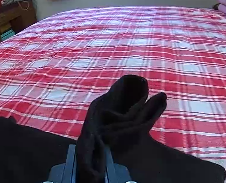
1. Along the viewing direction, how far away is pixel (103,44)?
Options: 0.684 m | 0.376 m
0.684 m
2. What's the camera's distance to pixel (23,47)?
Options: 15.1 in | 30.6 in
30.6 in
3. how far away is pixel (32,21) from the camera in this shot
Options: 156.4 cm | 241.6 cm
241.6 cm
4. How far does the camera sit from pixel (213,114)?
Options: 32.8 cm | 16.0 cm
32.8 cm
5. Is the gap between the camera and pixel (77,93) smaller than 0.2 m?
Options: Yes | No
No
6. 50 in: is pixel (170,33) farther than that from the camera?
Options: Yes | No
No
